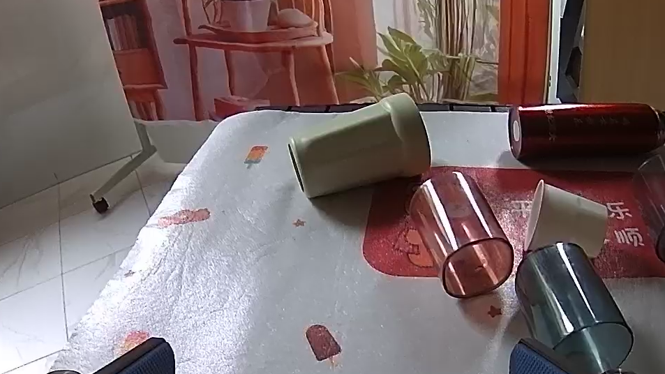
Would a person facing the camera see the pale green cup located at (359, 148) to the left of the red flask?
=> No.
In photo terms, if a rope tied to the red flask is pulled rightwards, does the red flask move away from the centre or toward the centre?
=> Away from the centre.
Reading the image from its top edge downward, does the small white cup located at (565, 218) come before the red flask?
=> No.
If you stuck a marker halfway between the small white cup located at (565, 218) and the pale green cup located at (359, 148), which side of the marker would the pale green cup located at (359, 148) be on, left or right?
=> Left.
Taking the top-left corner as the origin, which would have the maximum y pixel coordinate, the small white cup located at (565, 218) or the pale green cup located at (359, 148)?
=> The small white cup.
